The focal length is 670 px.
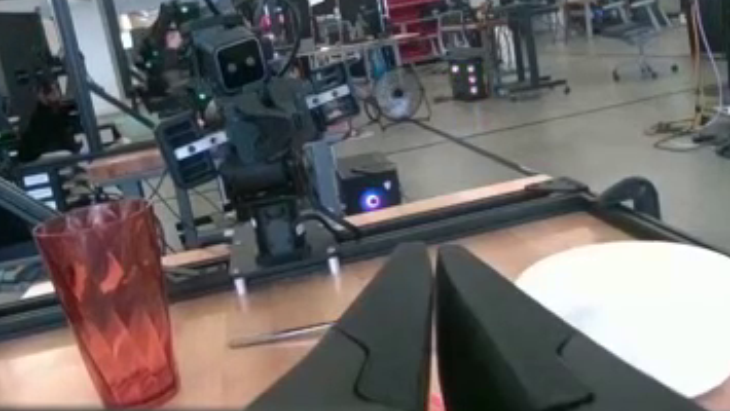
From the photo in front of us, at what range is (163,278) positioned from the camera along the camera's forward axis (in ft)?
1.604

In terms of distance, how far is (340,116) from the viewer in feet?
2.163

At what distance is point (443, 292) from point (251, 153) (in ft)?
1.721

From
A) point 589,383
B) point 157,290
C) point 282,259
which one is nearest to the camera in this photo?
point 589,383

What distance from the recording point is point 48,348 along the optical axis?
615 mm

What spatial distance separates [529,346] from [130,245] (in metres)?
0.423

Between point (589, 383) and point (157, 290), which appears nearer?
point (589, 383)

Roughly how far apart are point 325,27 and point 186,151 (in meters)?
3.772

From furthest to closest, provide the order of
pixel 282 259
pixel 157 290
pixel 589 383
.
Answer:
pixel 282 259 > pixel 157 290 > pixel 589 383

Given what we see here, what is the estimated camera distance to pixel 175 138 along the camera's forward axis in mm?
594

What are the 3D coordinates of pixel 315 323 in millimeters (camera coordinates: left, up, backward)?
(40, -97, -562)

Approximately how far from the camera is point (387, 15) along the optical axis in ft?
13.966

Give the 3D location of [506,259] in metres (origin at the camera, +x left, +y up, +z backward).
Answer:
(-0.131, -0.049, -0.623)

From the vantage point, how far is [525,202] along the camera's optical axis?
717mm

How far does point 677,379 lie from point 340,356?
0.409 meters

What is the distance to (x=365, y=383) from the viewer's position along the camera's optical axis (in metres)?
0.063

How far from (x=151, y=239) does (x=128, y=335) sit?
0.220ft

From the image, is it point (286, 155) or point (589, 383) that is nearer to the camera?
point (589, 383)

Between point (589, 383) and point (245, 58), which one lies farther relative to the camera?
point (245, 58)

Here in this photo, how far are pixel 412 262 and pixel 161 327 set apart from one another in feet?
1.390

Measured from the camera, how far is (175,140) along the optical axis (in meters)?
0.594

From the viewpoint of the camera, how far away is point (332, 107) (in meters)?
0.651

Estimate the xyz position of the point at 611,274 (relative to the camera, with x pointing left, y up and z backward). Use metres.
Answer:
(-0.176, -0.048, -0.478)
